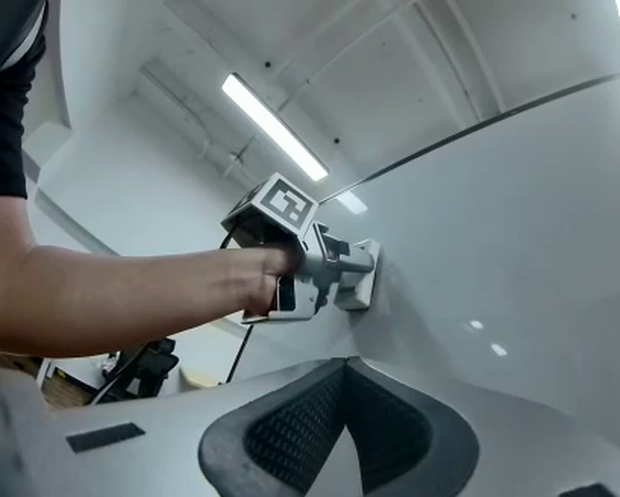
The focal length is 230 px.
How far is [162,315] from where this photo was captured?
17.8 centimetres

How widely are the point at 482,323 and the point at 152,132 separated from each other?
376.5 centimetres

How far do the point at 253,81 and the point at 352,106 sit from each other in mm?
1109

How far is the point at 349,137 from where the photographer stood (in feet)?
7.994

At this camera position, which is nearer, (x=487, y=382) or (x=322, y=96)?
(x=487, y=382)

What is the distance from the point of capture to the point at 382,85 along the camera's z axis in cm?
184.6

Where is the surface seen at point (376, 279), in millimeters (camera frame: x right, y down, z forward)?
(99, 48, 332)

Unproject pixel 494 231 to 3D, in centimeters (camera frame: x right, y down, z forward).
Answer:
(21.5, -2.0, 21.3)

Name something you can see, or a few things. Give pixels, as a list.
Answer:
- bare forearm [97,285]

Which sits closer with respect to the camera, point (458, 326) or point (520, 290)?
point (520, 290)

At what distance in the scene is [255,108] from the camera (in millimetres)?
1794

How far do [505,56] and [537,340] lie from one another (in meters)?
2.488

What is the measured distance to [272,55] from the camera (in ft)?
6.184

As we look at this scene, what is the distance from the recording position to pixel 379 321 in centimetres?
28.3

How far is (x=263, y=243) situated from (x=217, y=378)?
3068mm

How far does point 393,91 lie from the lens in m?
1.854

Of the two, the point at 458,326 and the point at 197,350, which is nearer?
the point at 458,326

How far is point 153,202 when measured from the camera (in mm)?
2629
